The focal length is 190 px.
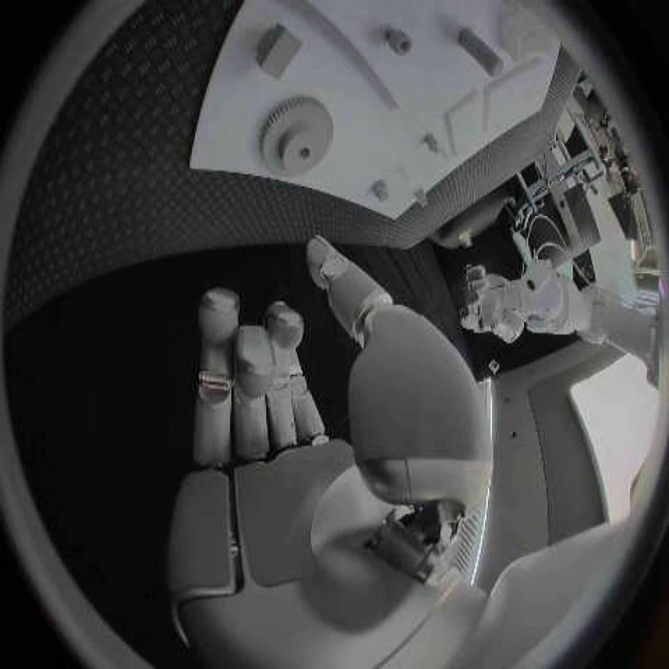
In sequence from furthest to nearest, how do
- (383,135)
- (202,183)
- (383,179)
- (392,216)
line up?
(392,216) > (383,179) > (383,135) > (202,183)

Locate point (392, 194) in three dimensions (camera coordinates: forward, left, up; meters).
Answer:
(0.274, -0.107, 0.189)

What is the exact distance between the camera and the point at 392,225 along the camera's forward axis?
406 millimetres

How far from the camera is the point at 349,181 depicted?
0.677 feet

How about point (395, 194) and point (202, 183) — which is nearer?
point (202, 183)

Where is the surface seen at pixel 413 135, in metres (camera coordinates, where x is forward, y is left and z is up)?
(0.162, -0.100, 0.189)

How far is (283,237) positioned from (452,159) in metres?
0.306

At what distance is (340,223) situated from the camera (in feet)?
0.981

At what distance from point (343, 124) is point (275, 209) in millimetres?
107

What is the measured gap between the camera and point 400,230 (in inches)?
18.36

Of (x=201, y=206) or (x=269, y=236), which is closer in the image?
(x=201, y=206)

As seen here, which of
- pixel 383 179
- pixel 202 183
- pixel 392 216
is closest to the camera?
pixel 202 183

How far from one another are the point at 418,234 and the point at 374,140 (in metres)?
0.515

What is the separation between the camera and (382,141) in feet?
0.524

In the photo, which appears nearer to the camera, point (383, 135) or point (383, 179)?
point (383, 135)

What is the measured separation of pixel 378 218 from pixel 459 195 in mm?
298

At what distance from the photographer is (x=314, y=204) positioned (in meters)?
0.220

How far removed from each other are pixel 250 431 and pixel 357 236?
0.373 m

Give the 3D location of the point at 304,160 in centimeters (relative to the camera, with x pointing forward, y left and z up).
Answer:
(12.3, 1.9, 10.9)

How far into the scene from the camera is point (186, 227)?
0.452ft

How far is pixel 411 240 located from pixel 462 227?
2.888 feet

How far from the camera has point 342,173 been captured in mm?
187

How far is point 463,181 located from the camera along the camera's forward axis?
32.4cm
